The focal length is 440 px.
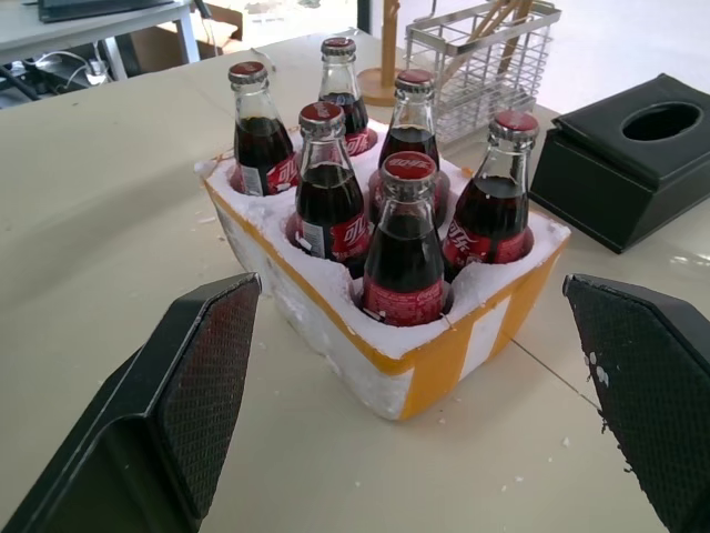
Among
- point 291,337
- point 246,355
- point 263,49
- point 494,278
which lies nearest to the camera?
point 246,355

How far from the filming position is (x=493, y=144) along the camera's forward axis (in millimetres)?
256

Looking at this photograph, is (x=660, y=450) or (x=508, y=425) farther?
(x=508, y=425)

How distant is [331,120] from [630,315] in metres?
0.210

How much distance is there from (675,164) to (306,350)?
371 mm

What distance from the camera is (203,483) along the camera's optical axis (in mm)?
68

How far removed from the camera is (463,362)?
0.964 feet

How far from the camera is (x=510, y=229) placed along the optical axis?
270 mm

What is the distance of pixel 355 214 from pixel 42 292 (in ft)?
1.086

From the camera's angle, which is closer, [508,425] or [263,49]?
[508,425]

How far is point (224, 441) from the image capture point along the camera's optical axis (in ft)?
0.254

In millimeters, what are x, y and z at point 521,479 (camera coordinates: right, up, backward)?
(114, -141, -288)

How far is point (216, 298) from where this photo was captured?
3.17 inches

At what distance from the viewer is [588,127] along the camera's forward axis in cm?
43.2

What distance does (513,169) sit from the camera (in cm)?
25.6

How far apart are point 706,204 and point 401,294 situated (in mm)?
472

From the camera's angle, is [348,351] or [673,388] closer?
[673,388]

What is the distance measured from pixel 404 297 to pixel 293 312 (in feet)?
0.386

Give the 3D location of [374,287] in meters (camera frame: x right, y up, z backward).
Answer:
(0.014, -0.012, -0.253)

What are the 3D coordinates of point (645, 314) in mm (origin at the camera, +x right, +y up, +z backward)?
(51, -8, -74)

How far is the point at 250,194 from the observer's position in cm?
35.4

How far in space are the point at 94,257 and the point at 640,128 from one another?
1.972 ft

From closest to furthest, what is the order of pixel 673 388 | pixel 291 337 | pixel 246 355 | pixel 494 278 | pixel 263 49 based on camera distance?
pixel 673 388, pixel 246 355, pixel 494 278, pixel 291 337, pixel 263 49
